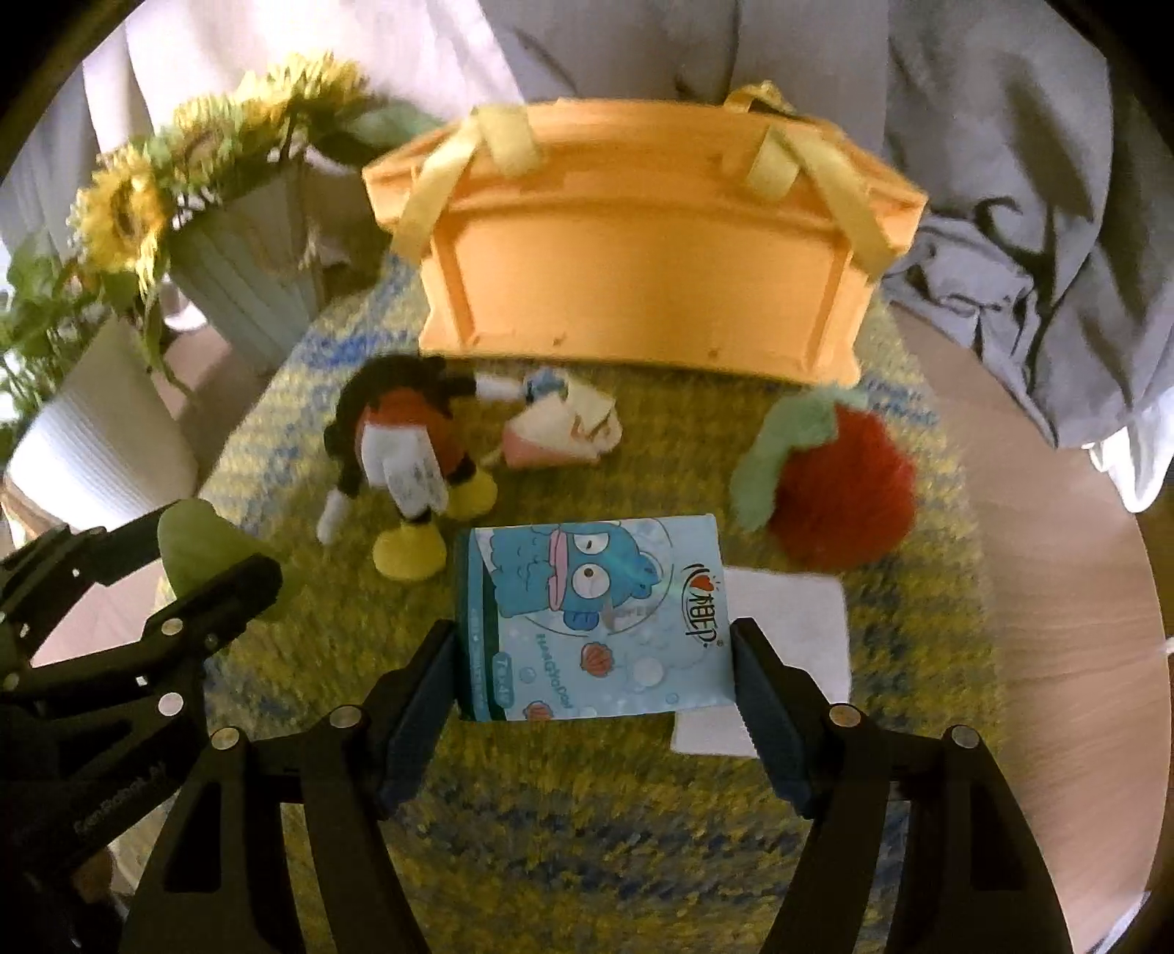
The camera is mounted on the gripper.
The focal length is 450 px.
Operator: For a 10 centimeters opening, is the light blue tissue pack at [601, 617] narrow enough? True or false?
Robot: true
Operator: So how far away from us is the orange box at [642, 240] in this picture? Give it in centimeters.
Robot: approx. 20.2 centimeters
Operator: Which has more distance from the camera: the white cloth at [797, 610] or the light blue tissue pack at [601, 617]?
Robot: the white cloth
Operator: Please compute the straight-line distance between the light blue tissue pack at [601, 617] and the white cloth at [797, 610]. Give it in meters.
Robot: approx. 0.112 meters
